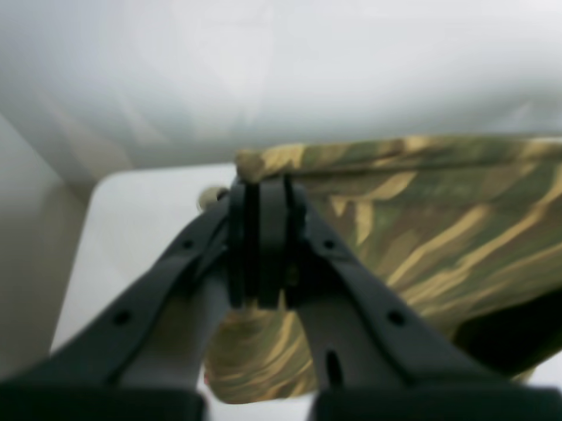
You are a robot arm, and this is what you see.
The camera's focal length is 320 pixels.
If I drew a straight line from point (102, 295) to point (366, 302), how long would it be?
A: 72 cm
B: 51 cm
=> B
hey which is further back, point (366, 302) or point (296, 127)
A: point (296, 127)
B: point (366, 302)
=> A
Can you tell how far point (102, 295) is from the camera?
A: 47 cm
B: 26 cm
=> A
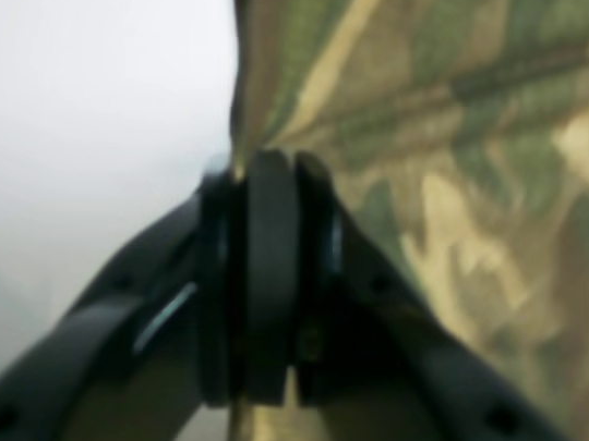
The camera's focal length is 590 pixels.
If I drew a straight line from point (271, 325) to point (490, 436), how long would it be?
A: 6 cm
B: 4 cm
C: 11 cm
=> B
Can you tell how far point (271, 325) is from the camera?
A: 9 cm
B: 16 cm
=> A
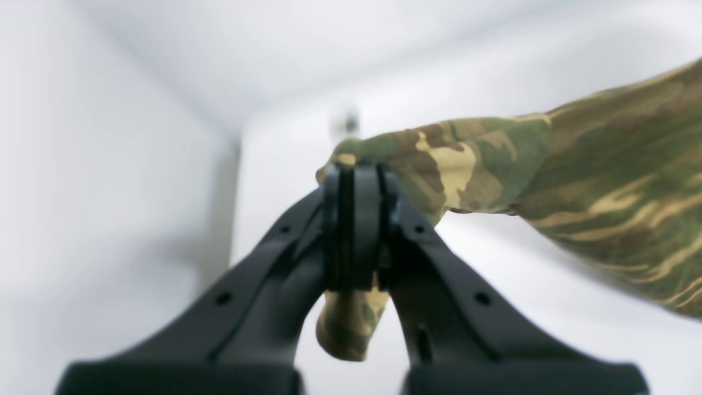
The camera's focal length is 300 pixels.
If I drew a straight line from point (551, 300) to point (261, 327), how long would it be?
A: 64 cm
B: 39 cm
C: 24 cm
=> B
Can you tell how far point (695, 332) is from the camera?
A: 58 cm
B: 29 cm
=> B
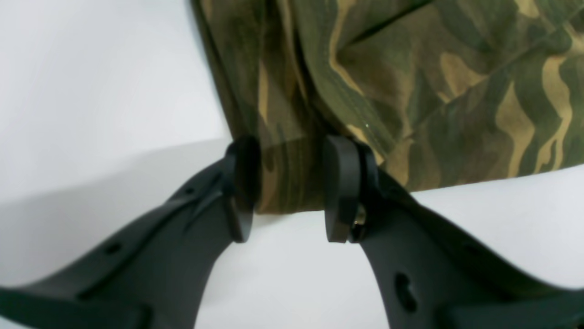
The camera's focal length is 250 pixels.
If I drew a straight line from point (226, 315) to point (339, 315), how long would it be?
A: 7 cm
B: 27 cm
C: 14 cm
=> A
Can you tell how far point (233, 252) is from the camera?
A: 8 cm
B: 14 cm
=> B
